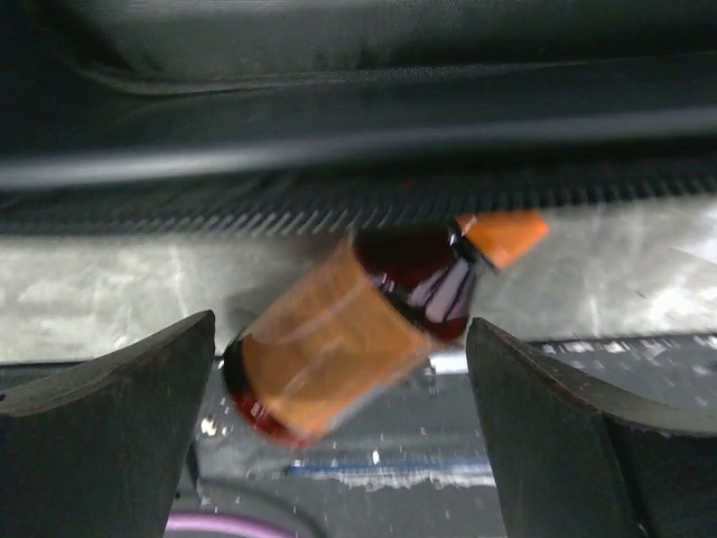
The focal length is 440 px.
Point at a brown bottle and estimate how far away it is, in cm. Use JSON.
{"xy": [387, 299], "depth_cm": 10.9}
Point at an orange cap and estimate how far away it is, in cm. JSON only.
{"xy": [504, 235], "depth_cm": 10.9}
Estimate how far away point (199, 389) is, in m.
0.14
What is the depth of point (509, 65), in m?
0.12
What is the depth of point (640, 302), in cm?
15.7
